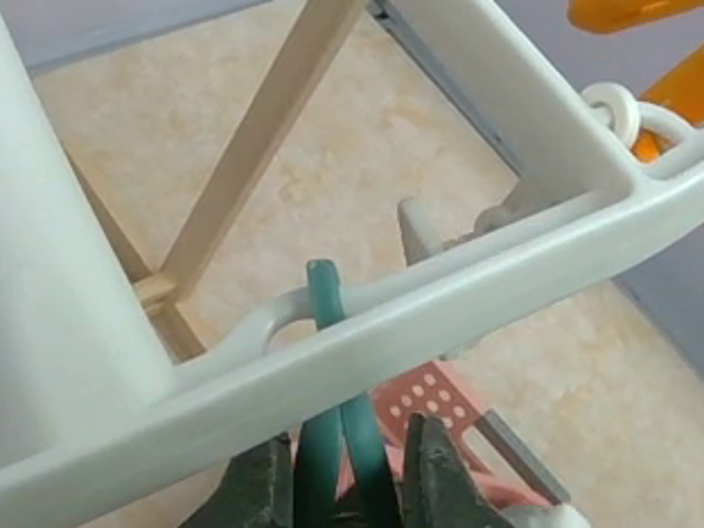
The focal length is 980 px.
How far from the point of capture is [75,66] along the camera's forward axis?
773 millimetres

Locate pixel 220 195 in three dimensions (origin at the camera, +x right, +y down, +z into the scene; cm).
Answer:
(-8.0, -4.1, 59.2)

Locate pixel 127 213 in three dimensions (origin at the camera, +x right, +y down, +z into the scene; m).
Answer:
(-0.164, -0.036, 0.715)

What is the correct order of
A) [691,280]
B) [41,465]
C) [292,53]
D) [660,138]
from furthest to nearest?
1. [691,280]
2. [292,53]
3. [660,138]
4. [41,465]

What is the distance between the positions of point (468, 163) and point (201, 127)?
0.259 meters

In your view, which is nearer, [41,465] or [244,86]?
[41,465]

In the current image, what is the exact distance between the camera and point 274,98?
528mm

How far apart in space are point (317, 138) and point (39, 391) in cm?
74.8

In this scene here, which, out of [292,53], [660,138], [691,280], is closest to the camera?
[660,138]

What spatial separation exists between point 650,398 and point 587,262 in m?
0.770

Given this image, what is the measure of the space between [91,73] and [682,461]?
58.5 cm

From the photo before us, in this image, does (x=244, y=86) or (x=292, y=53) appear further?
(x=244, y=86)

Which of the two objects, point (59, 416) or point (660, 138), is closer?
point (59, 416)

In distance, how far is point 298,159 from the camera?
2.705 feet

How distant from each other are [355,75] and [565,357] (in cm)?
32.2

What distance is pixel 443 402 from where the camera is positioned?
25.95 inches

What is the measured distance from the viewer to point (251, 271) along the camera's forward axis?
736 millimetres

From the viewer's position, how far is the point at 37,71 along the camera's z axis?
75.4cm

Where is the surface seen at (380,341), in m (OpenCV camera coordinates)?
(0.003, 0.009, 0.115)

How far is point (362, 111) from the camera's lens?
89.2cm

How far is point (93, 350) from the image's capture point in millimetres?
111

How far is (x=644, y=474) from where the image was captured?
79.9 cm

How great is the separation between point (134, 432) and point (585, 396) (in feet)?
2.463
